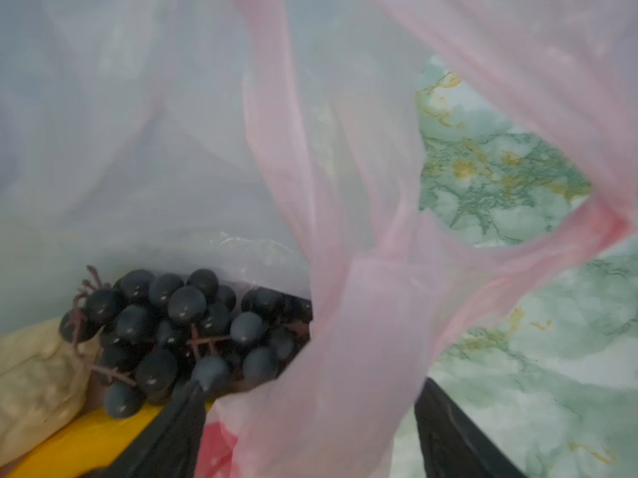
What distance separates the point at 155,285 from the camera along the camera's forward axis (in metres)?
0.16

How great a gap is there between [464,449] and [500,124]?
216 millimetres

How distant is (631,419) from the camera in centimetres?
19.3

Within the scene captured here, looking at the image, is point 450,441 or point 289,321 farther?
point 289,321

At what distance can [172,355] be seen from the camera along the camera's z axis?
15.0 cm

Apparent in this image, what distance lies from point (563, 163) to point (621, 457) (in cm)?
18.3

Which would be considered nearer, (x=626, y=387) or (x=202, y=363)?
(x=202, y=363)

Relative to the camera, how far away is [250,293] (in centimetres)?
17.2

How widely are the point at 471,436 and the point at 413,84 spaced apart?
0.707 ft

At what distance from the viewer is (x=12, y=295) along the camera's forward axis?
203mm

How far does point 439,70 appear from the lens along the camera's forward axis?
0.717 feet

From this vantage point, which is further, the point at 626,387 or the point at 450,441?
the point at 626,387

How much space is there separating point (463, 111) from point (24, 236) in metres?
0.34

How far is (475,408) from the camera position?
194 mm

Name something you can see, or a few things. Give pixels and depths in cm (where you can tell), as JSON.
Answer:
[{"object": "pink loop handle", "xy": [606, 222]}, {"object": "yellow banana", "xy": [85, 443], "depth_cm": 16.7}]

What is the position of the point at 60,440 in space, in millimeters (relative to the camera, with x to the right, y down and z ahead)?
(-156, 114, 169)

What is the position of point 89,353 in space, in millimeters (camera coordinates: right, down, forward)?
(-132, 62, 161)

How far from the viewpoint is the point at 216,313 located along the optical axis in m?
0.16
